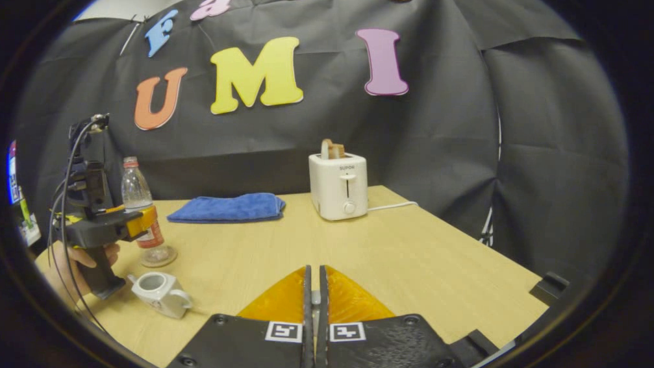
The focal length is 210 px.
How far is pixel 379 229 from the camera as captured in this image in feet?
1.498

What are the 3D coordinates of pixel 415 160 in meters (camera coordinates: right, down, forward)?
(0.318, -0.092, 0.702)

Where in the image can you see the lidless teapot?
[160, 294]

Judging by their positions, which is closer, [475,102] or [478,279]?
[478,279]

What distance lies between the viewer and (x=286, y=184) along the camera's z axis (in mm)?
763

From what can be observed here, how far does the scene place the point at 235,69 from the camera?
2.115 ft

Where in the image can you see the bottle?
[136, 185]

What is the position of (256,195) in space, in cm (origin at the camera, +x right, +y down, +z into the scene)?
(-23.4, 4.6, 67.2)

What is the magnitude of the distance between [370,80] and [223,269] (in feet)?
2.415

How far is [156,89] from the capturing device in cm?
63.1

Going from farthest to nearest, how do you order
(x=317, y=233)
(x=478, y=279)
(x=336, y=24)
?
1. (x=336, y=24)
2. (x=317, y=233)
3. (x=478, y=279)

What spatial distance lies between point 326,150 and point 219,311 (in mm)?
519

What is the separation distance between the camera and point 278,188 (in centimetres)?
76.7

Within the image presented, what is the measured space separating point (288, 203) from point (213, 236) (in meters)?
0.295

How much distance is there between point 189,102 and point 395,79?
0.803m

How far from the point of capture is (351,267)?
1.052 ft

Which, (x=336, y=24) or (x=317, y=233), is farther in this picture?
(x=336, y=24)

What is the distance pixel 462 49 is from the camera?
0.495 meters

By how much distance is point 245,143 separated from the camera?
0.705 m
